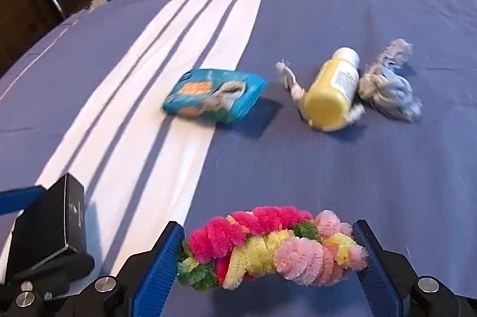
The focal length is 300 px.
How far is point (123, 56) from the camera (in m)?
0.387
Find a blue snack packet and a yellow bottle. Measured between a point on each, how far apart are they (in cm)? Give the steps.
Blue snack packet: at (223, 96), depth ≈ 21.7 cm
Yellow bottle: at (327, 102), depth ≈ 19.1 cm
Gap across the image ≈ 7.3 cm
Depth gap = 21.7 − 19.1 = 2.6 cm
Straight-line distance = √(gap across the image² + depth gap²) = √(7.3² + 2.6²) = 7.7 cm
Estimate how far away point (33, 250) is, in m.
0.126
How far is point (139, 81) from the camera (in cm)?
32.0
